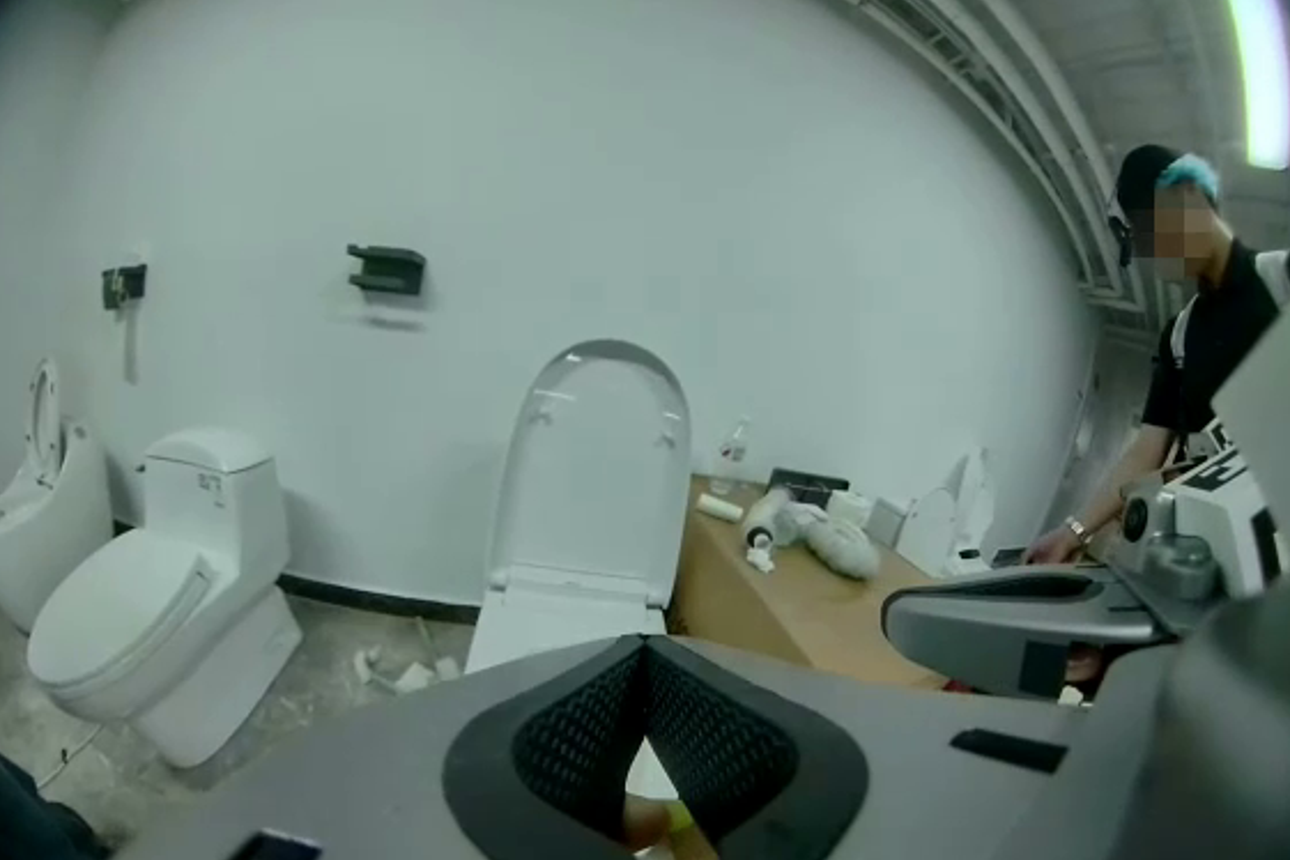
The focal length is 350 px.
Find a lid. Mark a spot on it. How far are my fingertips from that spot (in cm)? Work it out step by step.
Where the fingertips would meet: at (665, 622), depth ~ 11.0 cm
Lid: at (594, 486), depth ~ 69.7 cm
Forward = object depth - fingertip depth = 69.7 - 11.0 = 58.7 cm
Right of the fingertips ~ -10.5 cm
Down from the fingertips ~ -0.6 cm
Distance = sqrt(forward**2 + right**2 + down**2) = sqrt(58.7**2 + (-10.5)**2 + (-0.6)**2) = 59.6 cm
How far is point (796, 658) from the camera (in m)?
0.400
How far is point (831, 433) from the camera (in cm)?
109.9
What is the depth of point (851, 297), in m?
0.964
